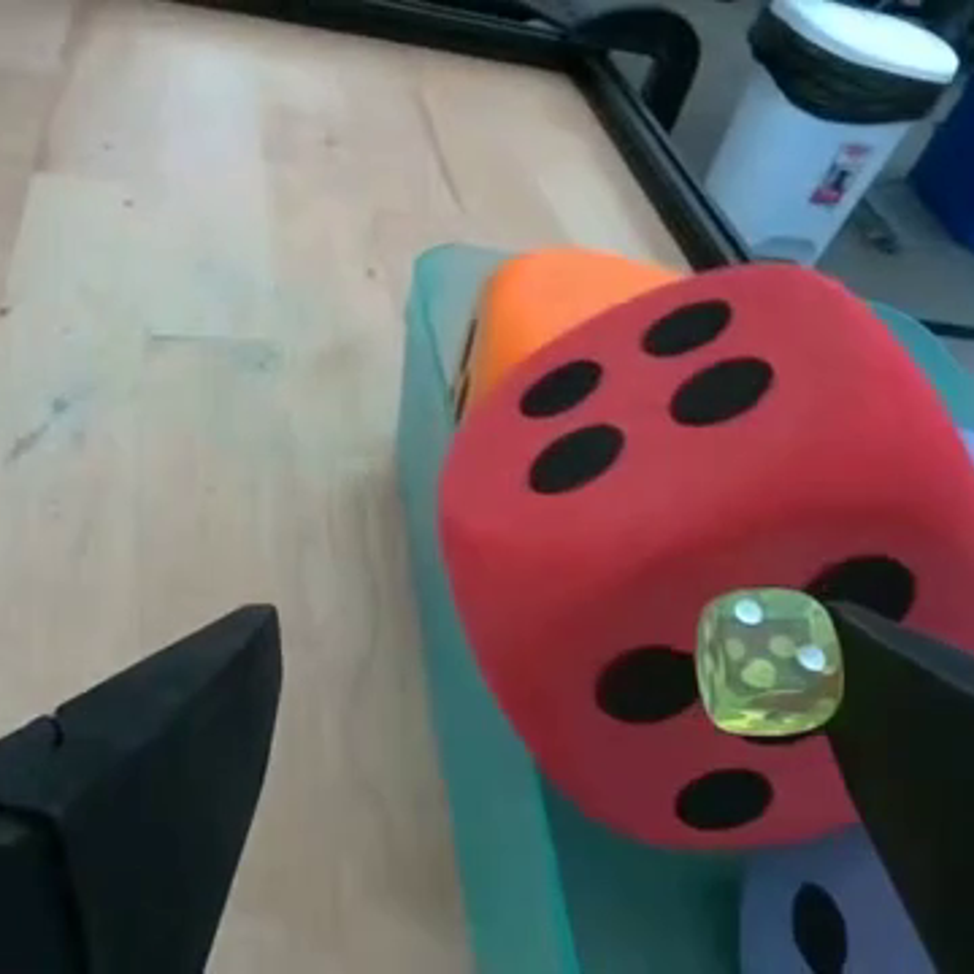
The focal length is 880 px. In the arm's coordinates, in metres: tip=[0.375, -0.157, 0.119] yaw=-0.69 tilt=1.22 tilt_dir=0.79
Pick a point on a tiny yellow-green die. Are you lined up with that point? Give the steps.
Tiny yellow-green die: pixel (772, 664)
Where the gripper would land if lowered straight down: below the picture
Error right in the picture ≈ 0.023 m
Error up in the picture ≈ -0.008 m, after correcting for the viewing angle (in raw pixels, the point is above the landing spot)
Picture right, in the arm's axes = (cos(yaw), sin(yaw)) = (cos(-0.69), sin(-0.69)) = (0.771, -0.637)
Picture up, in the arm's axes = (-sin(yaw), cos(yaw)) = (0.637, 0.771)
Move = error right × picture right + error up × picture up = 0.023 × (0.771, -0.637) + (-0.008) × (0.637, 0.771) = (0.013, -0.021) m
New position = tip + move = (0.375, -0.157) + (0.013, -0.021) = (0.388, -0.178) m
Length of the move = √(0.013² + (-0.021)²) = 0.025 m
Lined up (within 0.02 m)? 0.025 ≥ 0.02, so no
